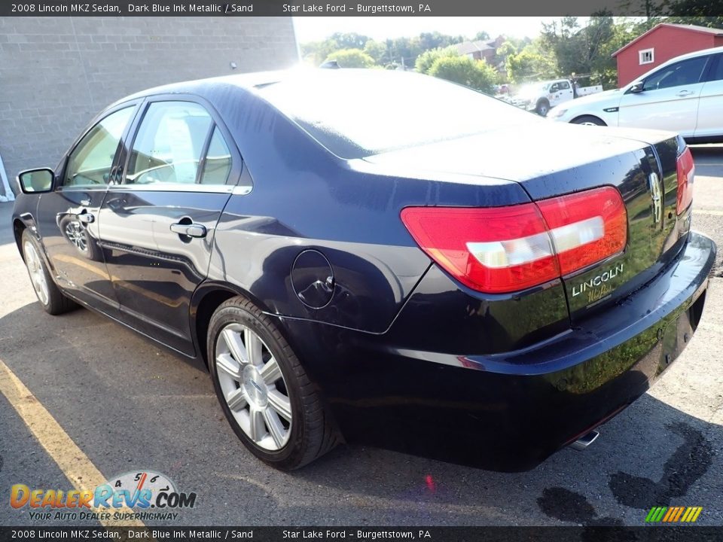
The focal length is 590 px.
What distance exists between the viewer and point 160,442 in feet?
9.25

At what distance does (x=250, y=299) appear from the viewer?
228 cm

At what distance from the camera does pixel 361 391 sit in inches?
79.4

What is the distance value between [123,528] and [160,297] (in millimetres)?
1071

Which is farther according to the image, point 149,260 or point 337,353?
point 149,260

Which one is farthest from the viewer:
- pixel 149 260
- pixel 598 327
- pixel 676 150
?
pixel 149 260

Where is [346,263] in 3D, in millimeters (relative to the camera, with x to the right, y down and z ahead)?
(-50, -23, 1926)

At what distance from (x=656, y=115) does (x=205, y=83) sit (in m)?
8.45

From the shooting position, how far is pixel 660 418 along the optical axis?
2566 mm

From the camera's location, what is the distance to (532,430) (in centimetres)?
176

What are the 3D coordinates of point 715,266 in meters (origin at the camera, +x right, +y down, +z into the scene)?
(2.44, -0.03, 4.09)

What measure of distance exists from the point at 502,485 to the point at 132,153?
2.49 m

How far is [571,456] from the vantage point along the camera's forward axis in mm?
2420

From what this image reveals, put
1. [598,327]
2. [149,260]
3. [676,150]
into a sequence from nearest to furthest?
[598,327]
[676,150]
[149,260]

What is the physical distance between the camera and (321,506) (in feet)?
7.47

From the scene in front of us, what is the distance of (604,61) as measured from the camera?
4972cm

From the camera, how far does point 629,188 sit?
198 cm

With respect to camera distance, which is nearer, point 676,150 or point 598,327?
point 598,327

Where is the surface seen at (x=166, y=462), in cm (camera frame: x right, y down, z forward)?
(-87, 86, 266)

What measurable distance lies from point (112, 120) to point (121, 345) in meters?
1.49

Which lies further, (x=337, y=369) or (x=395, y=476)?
(x=395, y=476)

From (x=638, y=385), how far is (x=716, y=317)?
177 cm

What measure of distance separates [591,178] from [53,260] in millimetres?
3745
